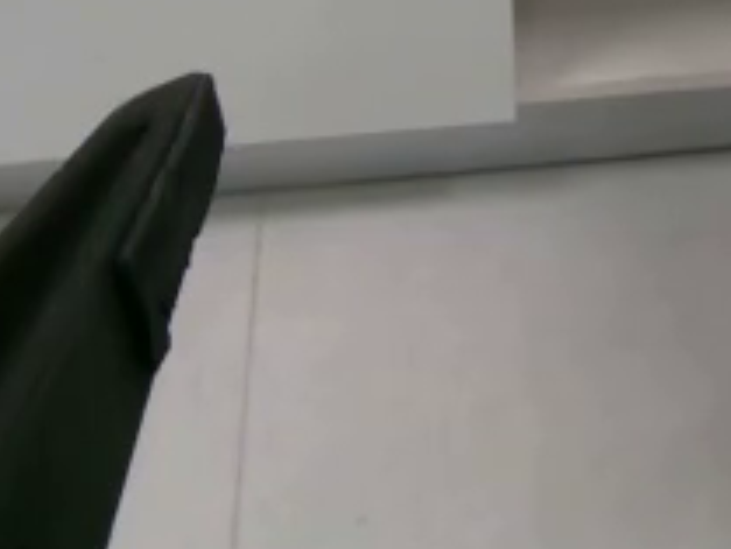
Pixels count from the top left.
nearest pick (point x=323, y=204, point x=540, y=498): point x=540, y=498
depth to point x=722, y=222: 34.0in
point x=725, y=155 distance from lens: 35.3in
